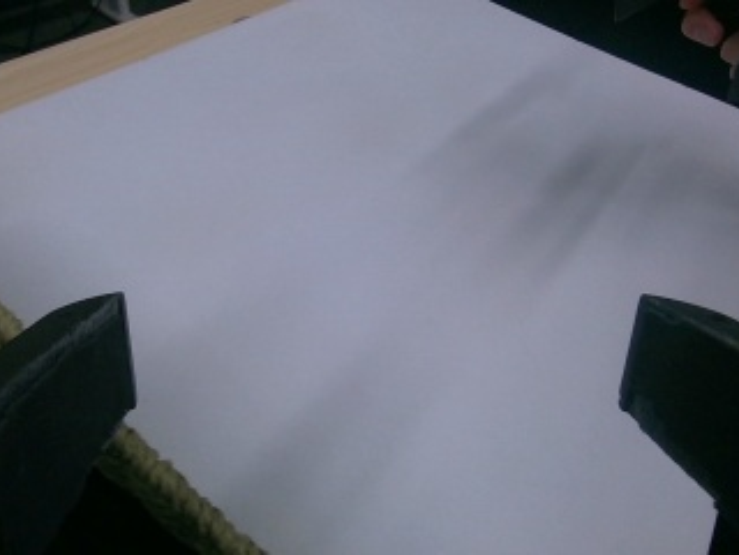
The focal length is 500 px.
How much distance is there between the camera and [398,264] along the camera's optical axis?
0.333m

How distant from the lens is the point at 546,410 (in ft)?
0.936

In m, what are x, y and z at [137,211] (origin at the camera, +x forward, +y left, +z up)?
(0.322, 0.154, 0.044)

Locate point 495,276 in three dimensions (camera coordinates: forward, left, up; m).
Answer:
(0.341, -0.083, 0.001)

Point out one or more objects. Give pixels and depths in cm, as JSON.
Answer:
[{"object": "white table", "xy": [329, 253], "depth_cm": 32.9}]

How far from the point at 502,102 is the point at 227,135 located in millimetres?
257

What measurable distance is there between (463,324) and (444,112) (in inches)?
8.91

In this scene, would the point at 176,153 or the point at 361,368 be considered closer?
the point at 361,368

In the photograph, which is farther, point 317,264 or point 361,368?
point 317,264

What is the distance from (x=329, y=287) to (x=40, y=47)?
5.954 ft

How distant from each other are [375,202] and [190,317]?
0.157m

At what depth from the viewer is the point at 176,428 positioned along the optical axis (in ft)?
0.788

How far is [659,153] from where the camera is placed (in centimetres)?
46.7

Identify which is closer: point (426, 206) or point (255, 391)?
point (255, 391)

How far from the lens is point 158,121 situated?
38.3 cm

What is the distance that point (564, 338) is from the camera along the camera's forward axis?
0.319m

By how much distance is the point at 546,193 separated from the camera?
0.405 meters

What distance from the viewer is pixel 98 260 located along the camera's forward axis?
0.293m
